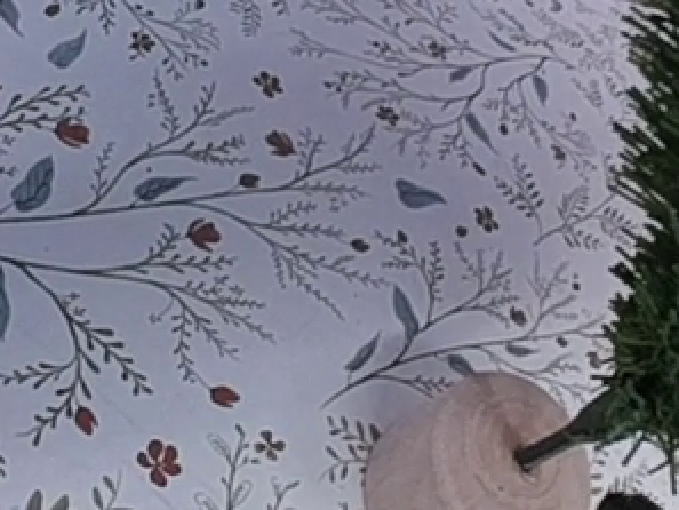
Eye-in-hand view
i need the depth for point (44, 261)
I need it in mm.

Looks like 292 millimetres.

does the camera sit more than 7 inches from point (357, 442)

yes

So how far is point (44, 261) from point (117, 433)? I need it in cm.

It's about 7.4 centimetres.

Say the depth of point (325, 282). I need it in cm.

The camera is 35.7 centimetres from point (325, 282).

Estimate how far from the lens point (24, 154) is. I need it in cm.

Close to 30.9 centimetres.

